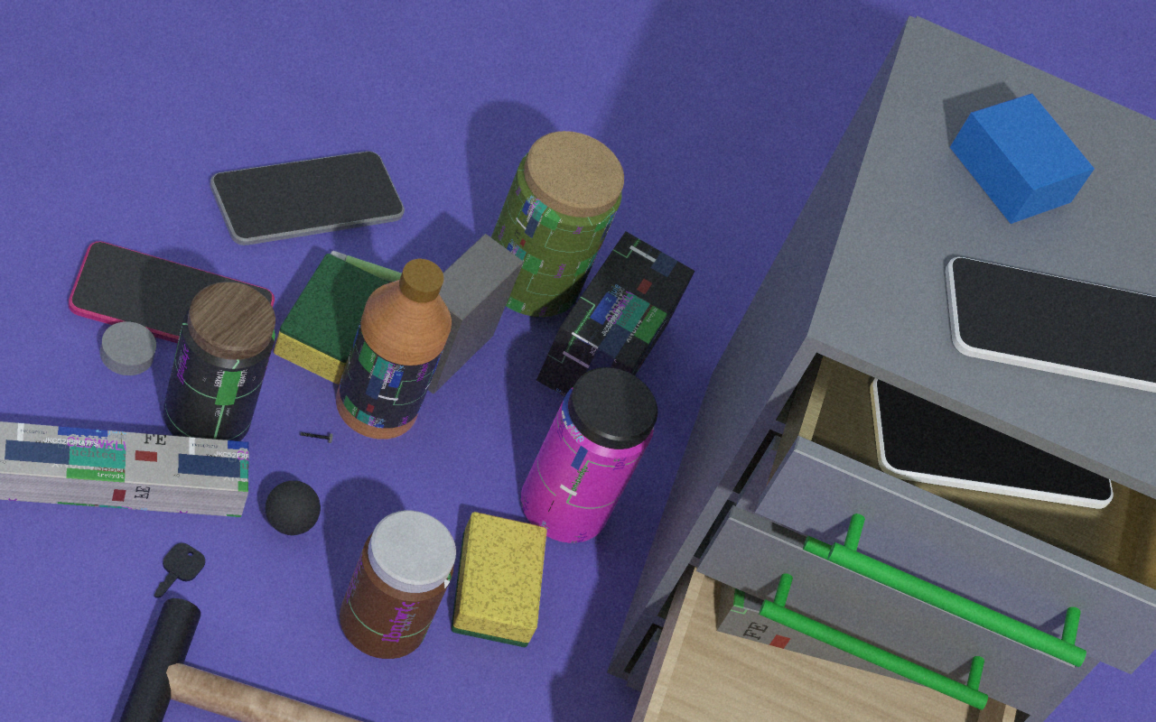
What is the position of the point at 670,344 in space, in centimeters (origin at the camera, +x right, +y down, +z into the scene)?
(7.6, -1.4, 184.5)

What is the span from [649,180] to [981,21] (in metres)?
0.45

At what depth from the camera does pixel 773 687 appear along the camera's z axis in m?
1.56

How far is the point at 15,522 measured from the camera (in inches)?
62.28

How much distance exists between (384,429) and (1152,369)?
597 millimetres

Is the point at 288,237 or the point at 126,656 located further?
the point at 288,237

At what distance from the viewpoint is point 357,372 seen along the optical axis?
1.66m

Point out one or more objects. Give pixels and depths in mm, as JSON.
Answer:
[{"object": "sponge", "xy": [499, 579], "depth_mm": 1629}, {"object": "jar", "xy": [397, 585], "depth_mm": 1519}]

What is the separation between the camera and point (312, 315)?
1.72 m

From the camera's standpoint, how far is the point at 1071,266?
1418 millimetres

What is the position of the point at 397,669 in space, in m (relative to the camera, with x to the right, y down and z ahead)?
(-0.128, 0.219, 1.597)

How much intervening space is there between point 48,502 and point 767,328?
524mm

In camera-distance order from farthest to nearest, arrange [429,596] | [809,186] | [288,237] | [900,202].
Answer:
[809,186] > [288,237] > [429,596] > [900,202]

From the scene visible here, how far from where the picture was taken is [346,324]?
1721 mm

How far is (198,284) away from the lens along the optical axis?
173.8 cm

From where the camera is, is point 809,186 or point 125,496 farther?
point 809,186

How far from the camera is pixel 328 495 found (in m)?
1.67

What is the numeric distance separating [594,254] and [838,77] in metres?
0.43
